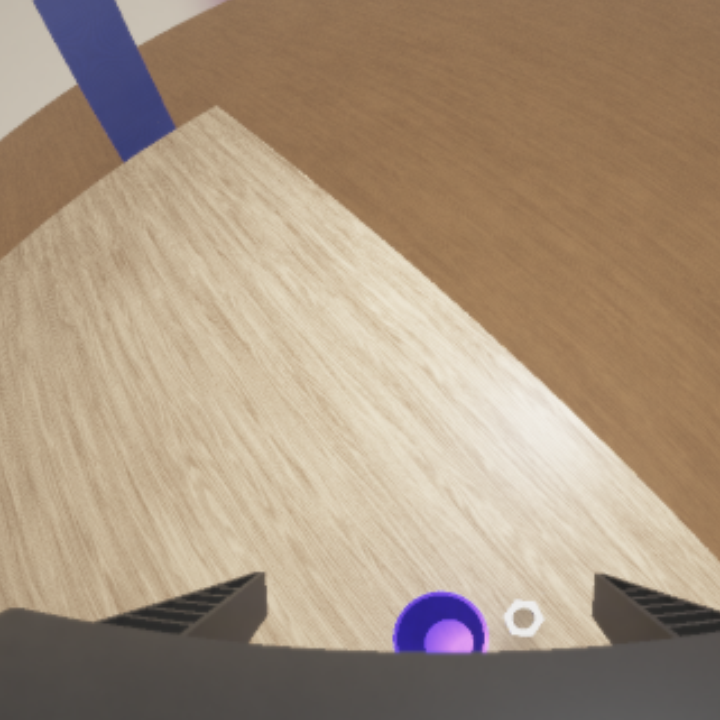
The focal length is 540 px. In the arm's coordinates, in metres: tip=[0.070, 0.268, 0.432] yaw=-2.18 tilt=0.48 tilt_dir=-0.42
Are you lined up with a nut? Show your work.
Nut: at (523, 606)
Where the gripper would land: (467, 643)
Error right in the picture ≈ 0.052 m
Error up in the picture ≈ 0.032 m
Picture right, in the arm's axes = (cos(yaw), sin(yaw)) = (cos(-2.18), sin(-2.18)) = (-0.572, -0.820)
Picture up, in the arm's axes = (-sin(yaw), cos(yaw)) = (0.820, -0.572)
Move = error right × picture right + error up × picture up = 0.052 × (-0.572, -0.820) + 0.032 × (0.820, -0.572) = (-0.004, -0.061) m
Goal = tip + move = (0.070, 0.268) + (-0.004, -0.061) = (0.066, 0.207) m
Length of the move = √((-0.004)² + (-0.061)²) = 0.061 m
Lined up (within 0.02 m)? 0.061 ≥ 0.02, so no
